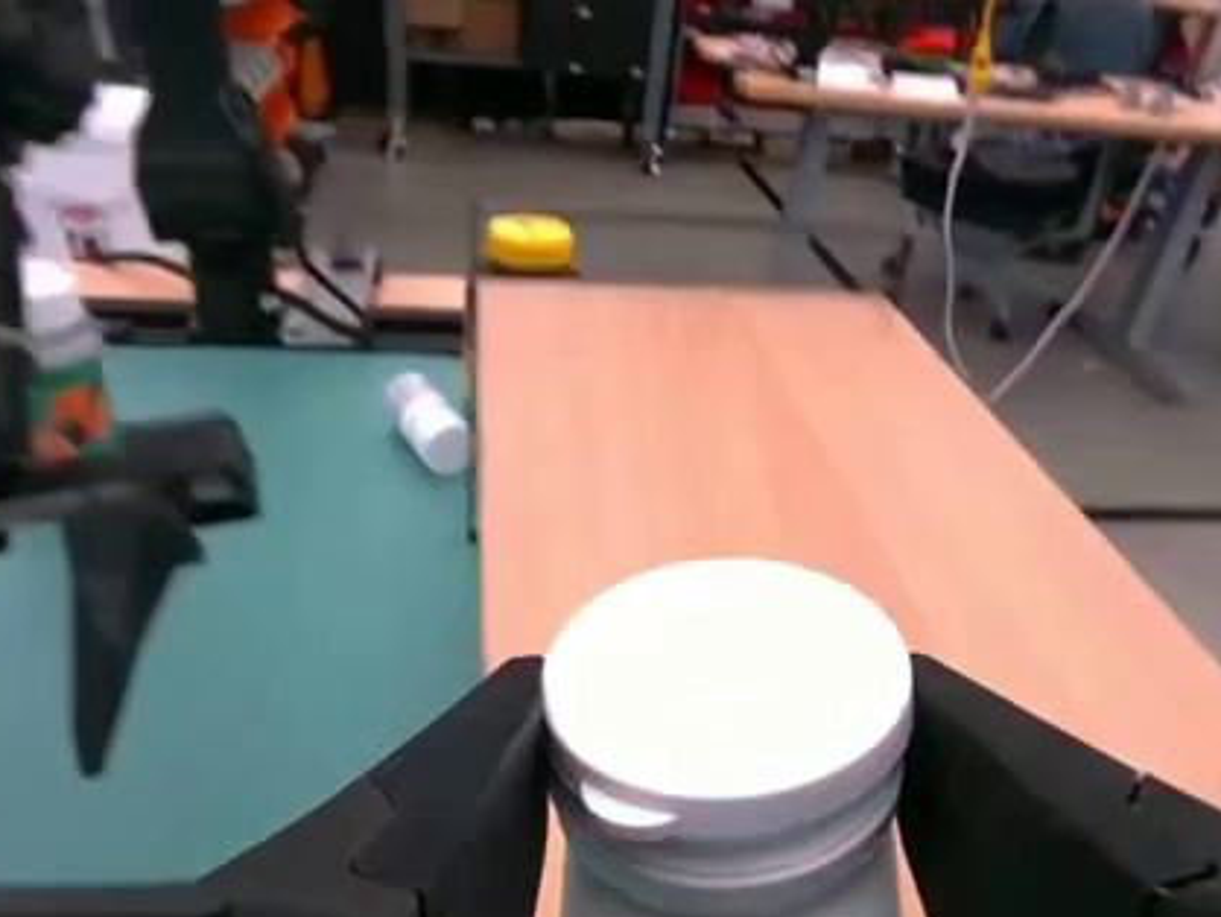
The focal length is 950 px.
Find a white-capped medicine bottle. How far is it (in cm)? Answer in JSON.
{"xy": [725, 696], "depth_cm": 9.2}
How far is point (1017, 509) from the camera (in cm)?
30.7
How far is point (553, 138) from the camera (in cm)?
452.5
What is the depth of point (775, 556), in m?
0.274
